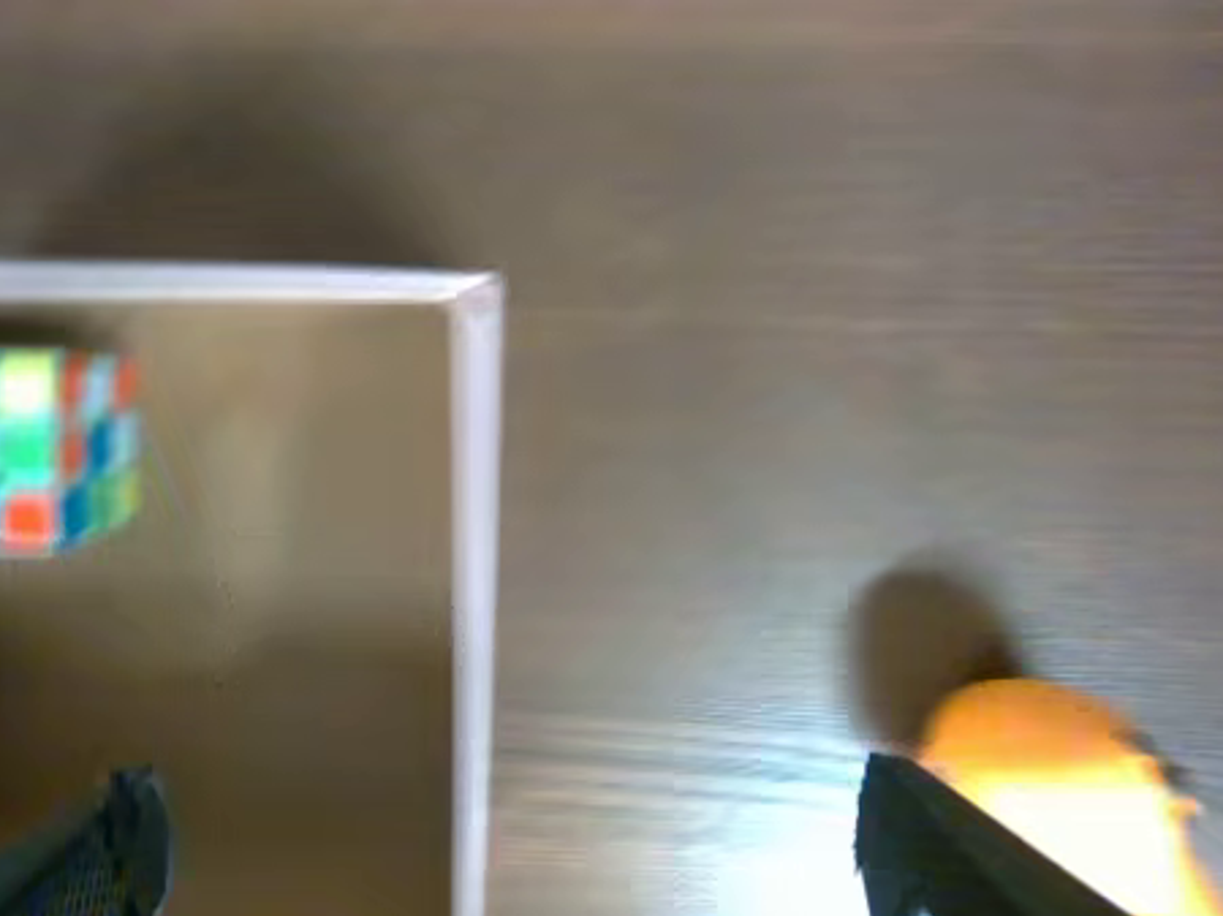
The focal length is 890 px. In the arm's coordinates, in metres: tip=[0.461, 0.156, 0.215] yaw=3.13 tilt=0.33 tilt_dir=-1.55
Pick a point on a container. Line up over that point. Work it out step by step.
Container: pixel (248, 648)
Going straight down, the gripper lands at: (503, 520)
Error right in the picture ≈ -0.093 m
Error up in the picture ≈ -0.048 m
Picture right, in the arm's axes = (cos(yaw), sin(yaw)) = (cos(3.13), sin(3.13)) = (-1.000, 0.012)
Picture up, in the arm's axes = (-sin(yaw), cos(yaw)) = (-0.012, -1.000)
Move = error right × picture right + error up × picture up = -0.093 × (-1.000, 0.012) + (-0.048) × (-0.012, -1.000) = (0.094, 0.047) m
New position = tip + move = (0.461, 0.156) + (0.094, 0.047) = (0.555, 0.203) m
Length of the move = √(0.094² + 0.047²) = 0.105 m
Lined up to begin with (within 0.02 m)? 0.105 ≥ 0.02, so no
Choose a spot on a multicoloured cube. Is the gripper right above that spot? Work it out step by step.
Multicoloured cube: pixel (1, 422)
Going straight down, the gripper lands at: (503, 520)
Error right in the picture ≈ -0.146 m
Error up in the picture ≈ 0.036 m
Picture right, in the arm's axes = (cos(yaw), sin(yaw)) = (cos(3.13), sin(3.13)) = (-1.000, 0.012)
Picture up, in the arm's axes = (-sin(yaw), cos(yaw)) = (-0.012, -1.000)
Move = error right × picture right + error up × picture up = -0.146 × (-1.000, 0.012) + 0.036 × (-0.012, -1.000) = (0.146, -0.038) m
New position = tip + move = (0.461, 0.156) + (0.146, -0.038) = (0.607, 0.118) m
Length of the move = √(0.146² + (-0.038)²) = 0.151 m
Lined up (within 0.02 m)? 0.151 ≥ 0.02, so no
